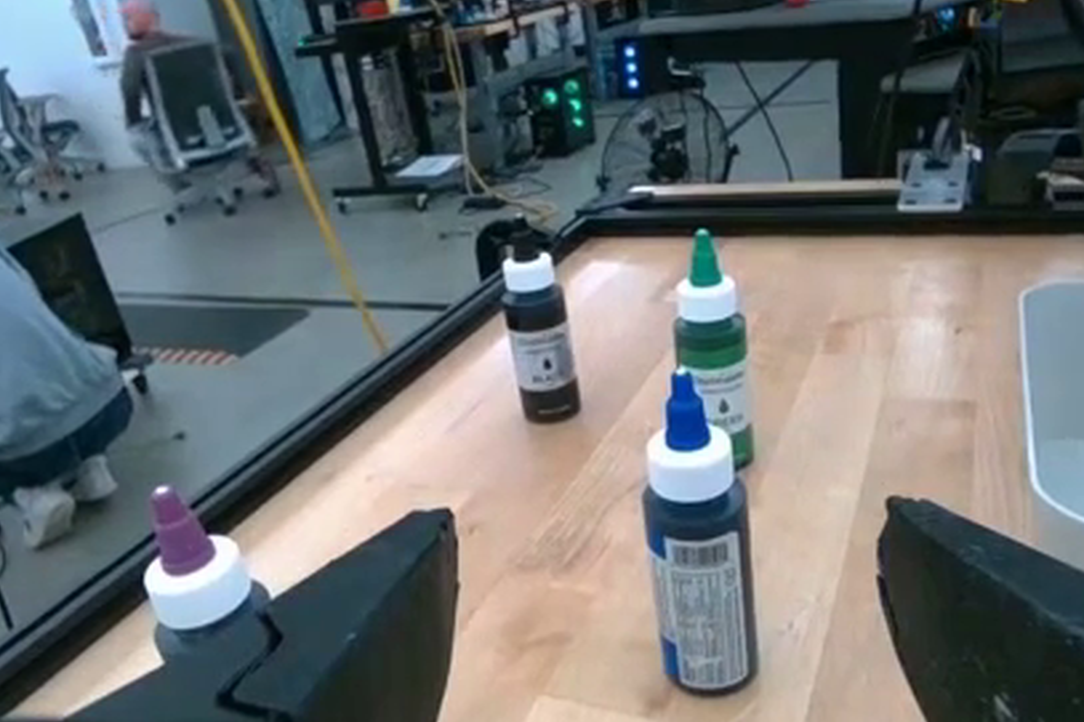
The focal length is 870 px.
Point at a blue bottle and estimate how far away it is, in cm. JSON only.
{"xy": [696, 496], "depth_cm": 27.3}
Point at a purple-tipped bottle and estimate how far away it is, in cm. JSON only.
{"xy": [206, 595], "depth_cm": 25.1}
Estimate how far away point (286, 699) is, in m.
0.060
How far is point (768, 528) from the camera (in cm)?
38.7
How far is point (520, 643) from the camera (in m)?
0.345
